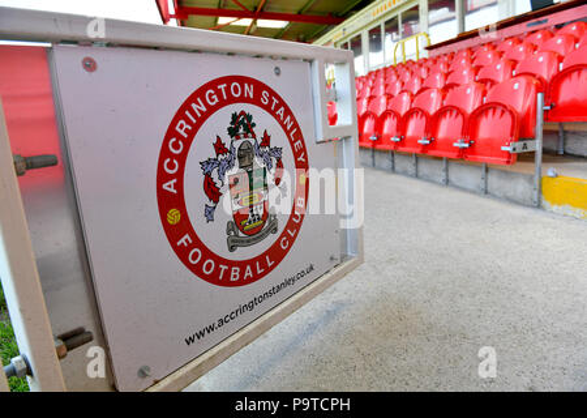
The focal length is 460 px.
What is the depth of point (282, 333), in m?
1.56
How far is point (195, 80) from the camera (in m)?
1.17
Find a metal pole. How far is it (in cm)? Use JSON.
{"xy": [539, 150], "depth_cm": 241.8}
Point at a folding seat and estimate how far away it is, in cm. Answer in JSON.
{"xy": [502, 120], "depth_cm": 258.4}
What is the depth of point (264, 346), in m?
1.51
